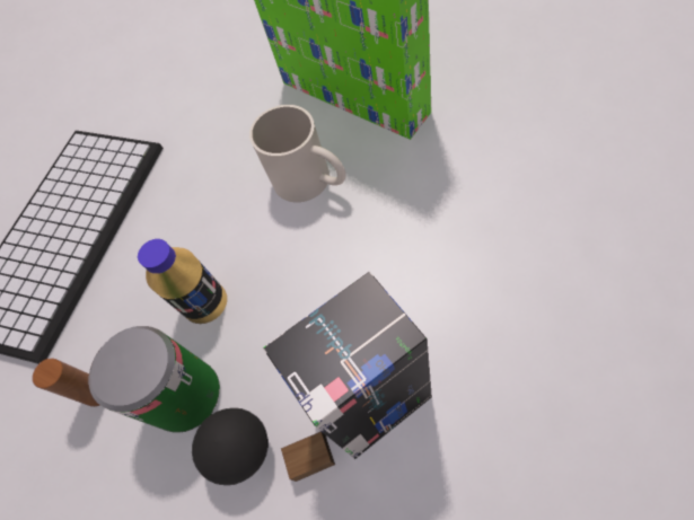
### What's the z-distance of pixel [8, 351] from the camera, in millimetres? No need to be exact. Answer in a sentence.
I'd say 591 mm.

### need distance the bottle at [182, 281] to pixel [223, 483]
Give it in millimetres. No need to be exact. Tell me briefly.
Approximately 187 mm.

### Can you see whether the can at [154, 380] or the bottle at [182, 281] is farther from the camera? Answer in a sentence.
The more distant is the bottle.

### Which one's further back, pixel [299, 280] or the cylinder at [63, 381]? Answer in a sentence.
That's pixel [299, 280].

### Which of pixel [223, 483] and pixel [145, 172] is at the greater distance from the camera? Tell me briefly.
pixel [145, 172]

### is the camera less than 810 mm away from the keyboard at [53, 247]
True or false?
True

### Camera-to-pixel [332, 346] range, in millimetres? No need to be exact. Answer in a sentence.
I'd estimate 358 mm.

